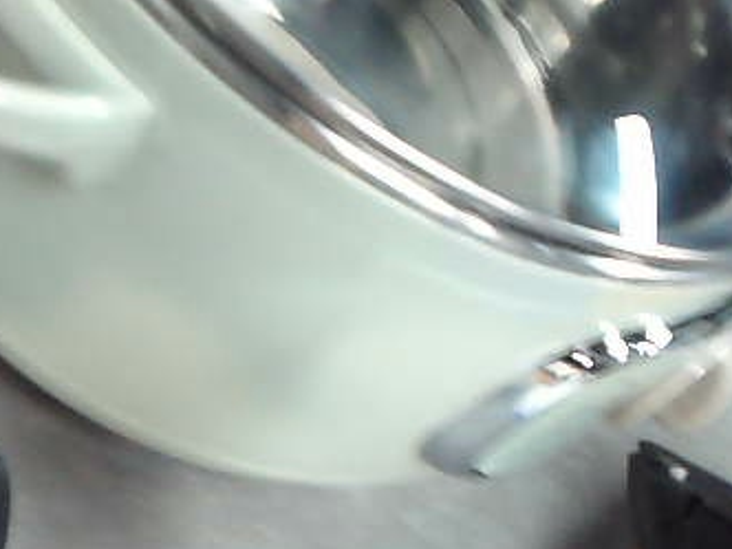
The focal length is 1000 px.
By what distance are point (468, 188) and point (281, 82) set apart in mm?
37

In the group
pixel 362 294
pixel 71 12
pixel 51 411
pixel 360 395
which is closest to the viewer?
pixel 71 12

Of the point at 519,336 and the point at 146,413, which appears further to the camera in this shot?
the point at 146,413

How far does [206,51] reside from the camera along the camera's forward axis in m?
0.157

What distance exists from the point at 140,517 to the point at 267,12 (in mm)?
195

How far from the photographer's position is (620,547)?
344mm

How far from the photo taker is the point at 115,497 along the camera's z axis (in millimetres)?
260

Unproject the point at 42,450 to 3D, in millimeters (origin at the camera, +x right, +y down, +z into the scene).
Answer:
(-84, 46, 256)

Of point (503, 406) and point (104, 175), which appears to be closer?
point (104, 175)

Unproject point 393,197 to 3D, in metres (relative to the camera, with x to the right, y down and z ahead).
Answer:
(0.005, -0.013, 0.165)

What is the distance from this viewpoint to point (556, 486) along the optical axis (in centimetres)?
34.2

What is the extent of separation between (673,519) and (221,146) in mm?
90

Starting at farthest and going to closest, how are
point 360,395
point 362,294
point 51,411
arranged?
1. point 51,411
2. point 360,395
3. point 362,294

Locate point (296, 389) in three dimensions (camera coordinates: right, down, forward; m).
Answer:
(-0.015, 0.024, 0.208)

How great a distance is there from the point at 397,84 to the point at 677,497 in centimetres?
27.3

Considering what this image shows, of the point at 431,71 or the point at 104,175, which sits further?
the point at 431,71

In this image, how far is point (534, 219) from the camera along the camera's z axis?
0.175 m

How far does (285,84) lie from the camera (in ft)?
0.520

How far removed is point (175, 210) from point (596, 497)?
22.4cm

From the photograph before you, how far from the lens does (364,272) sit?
0.588 feet

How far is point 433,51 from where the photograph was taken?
1.209 ft

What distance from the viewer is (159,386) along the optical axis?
0.714ft

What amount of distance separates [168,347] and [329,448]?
0.149 feet
